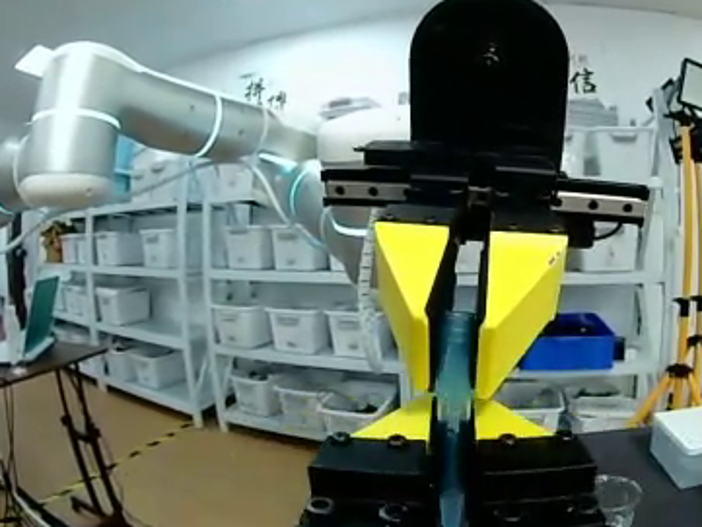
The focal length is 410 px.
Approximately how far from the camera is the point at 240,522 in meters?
1.411

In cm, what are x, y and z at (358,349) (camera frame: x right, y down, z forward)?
(2.9, 40.9, 195.5)

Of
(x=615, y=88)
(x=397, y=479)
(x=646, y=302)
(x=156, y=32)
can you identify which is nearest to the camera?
(x=397, y=479)

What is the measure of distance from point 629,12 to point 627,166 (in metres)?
1.341

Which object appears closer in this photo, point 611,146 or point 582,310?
point 611,146

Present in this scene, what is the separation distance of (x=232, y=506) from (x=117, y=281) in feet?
7.474

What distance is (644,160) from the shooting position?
4.612 ft

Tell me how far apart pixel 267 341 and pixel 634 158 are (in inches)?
81.79

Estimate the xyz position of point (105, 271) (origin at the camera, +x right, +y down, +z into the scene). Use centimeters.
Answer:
(-183.7, 7.2, 264.1)

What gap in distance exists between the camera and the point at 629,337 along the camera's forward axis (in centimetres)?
182.5

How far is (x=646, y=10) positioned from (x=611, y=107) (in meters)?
0.835

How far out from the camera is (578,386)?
1896mm

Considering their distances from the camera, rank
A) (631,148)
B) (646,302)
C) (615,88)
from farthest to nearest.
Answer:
(615,88), (646,302), (631,148)

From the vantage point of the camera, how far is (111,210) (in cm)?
273.6

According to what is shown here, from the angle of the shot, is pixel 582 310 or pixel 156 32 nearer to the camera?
pixel 582 310

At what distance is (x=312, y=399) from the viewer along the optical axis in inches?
78.67

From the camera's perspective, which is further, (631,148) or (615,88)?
(615,88)

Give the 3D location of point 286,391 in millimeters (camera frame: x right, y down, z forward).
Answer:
(-359, 662, 2073)

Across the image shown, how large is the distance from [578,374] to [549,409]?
0.862 feet

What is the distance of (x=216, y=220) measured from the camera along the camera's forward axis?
2.543 m

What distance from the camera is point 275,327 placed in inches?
83.35

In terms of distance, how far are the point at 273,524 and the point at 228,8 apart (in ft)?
9.546

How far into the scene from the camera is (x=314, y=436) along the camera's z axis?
79.61 inches
